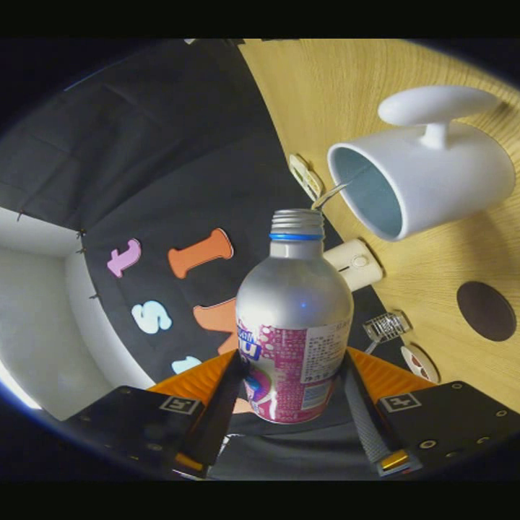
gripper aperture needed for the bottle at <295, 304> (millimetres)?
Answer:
56 mm
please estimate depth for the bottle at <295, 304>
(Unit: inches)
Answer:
4.0 in
